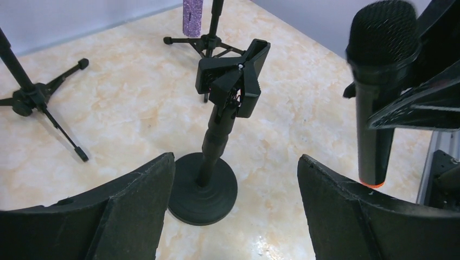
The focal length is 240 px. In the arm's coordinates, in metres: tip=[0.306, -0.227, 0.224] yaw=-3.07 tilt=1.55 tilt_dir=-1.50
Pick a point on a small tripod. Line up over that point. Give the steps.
Small tripod: pixel (31, 97)
Going straight down, the gripper lands at: (202, 241)
Offset right in the image ≈ -0.263 m
Offset up in the image ≈ 0.163 m
Image right, in the arm's axes = (cos(yaw), sin(yaw)) = (cos(-3.07), sin(-3.07)) = (-0.997, -0.072)
Image up, in the arm's axes = (-sin(yaw), cos(yaw)) = (0.072, -0.997)
Move = offset right * image right + offset up * image up = -0.263 * (-0.997, -0.072) + 0.163 * (0.072, -0.997) = (0.274, -0.144) m
New position = tip + move = (0.306, -0.227) + (0.274, -0.144) = (0.580, -0.371) m
Length of the move = sqrt(0.274^2 + (-0.144)^2) = 0.310 m
Already lined up (within 0.02 m)? 0.310 >= 0.02, so no
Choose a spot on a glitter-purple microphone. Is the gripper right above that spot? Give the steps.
Glitter-purple microphone: pixel (193, 27)
Going straight down, the gripper lands at: (202, 241)
Offset right in the image ≈ -0.060 m
Offset up in the image ≈ 0.385 m
Image right, in the arm's axes = (cos(yaw), sin(yaw)) = (cos(-3.07), sin(-3.07)) = (-0.997, -0.072)
Image up, in the arm's axes = (-sin(yaw), cos(yaw)) = (0.072, -0.997)
Move = offset right * image right + offset up * image up = -0.060 * (-0.997, -0.072) + 0.385 * (0.072, -0.997) = (0.088, -0.380) m
New position = tip + move = (0.306, -0.227) + (0.088, -0.380) = (0.394, -0.607) m
Length of the move = sqrt(0.088^2 + (-0.380)^2) = 0.390 m
Lined up (within 0.02 m)? 0.390 >= 0.02, so no
